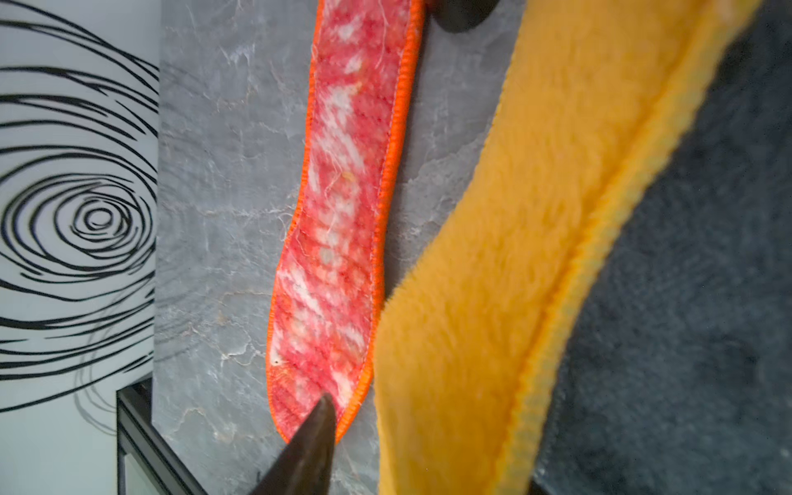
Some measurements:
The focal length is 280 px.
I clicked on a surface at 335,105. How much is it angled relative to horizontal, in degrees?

2

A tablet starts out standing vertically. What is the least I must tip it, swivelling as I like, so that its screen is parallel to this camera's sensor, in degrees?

61

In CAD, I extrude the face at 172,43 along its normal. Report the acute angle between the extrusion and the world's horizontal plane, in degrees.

90

